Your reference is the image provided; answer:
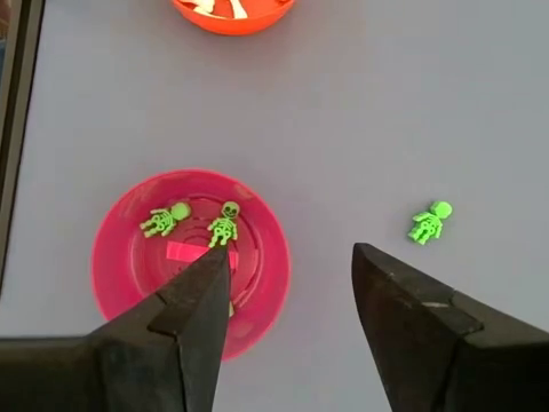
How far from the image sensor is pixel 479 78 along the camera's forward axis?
0.919 ft

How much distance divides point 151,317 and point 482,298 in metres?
0.286

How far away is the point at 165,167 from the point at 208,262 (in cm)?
18.1

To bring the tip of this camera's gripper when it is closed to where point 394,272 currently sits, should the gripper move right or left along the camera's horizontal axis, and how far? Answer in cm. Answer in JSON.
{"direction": "right", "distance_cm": 2.3}

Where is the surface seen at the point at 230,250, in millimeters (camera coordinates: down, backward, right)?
(31, -259, -31)

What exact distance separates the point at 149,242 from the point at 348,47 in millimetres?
198

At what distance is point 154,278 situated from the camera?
256mm

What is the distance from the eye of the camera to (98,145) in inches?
9.94

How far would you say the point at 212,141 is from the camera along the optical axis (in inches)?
10.25

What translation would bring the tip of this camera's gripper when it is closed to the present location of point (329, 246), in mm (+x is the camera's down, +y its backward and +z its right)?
(11, -161, 35)

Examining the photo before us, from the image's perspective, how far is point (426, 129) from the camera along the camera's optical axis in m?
0.277

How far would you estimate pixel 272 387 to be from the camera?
268 mm

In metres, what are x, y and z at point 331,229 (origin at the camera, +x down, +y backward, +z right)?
(0.017, -0.271, 0.040)

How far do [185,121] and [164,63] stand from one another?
44 mm

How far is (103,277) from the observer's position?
0.218m

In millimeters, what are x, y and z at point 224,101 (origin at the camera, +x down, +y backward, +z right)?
(-74, -261, -36)

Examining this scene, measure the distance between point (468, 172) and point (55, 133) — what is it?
29.8 cm

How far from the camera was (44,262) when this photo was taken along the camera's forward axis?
25.0 cm

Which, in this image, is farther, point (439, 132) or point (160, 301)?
point (439, 132)

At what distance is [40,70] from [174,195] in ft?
0.426

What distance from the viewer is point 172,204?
250mm

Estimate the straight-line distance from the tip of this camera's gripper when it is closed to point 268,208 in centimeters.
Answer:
11.2

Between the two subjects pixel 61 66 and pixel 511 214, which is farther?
pixel 511 214

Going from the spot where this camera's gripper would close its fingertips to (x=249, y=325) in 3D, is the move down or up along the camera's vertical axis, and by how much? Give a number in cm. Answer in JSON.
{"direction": "down", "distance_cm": 5.8}

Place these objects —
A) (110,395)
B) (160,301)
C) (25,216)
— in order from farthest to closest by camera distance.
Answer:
(25,216)
(160,301)
(110,395)

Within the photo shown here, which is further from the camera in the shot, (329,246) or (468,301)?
(329,246)

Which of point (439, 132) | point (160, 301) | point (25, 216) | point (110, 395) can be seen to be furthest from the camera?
point (439, 132)
